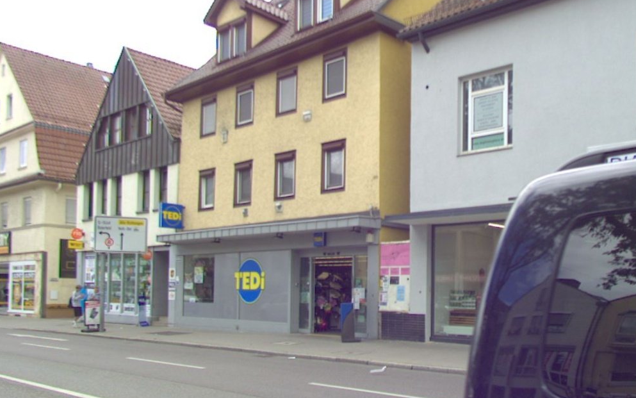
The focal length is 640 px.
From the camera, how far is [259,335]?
20.0m

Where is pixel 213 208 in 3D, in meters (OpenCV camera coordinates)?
(-3.74, 0.38, 23.71)

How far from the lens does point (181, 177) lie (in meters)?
25.6

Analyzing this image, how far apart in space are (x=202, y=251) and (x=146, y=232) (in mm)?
2018

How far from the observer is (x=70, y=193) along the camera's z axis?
35.7 meters

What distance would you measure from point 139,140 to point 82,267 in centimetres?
735

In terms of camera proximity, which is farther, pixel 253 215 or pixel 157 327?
pixel 157 327

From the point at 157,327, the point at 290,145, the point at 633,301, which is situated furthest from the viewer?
the point at 157,327

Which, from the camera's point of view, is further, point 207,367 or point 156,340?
point 156,340

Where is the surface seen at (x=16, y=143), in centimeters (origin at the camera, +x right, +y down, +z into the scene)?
(-1679, -286, 3840)

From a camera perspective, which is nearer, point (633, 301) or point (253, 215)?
point (633, 301)

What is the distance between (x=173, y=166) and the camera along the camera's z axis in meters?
25.9

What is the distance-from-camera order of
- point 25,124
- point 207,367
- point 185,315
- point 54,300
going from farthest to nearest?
point 25,124, point 54,300, point 185,315, point 207,367

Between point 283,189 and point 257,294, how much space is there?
3521 millimetres

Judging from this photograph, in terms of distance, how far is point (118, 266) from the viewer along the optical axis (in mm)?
28889

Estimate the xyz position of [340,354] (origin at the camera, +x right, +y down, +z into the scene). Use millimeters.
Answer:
(517, 3506, 14653)

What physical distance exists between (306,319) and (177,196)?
8242 mm

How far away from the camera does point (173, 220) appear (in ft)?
81.3

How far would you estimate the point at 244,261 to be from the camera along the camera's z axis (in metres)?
21.9

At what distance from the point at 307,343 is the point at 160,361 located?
16.1 ft

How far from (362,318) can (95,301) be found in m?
13.7

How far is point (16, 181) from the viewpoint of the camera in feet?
124

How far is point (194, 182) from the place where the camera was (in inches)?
982
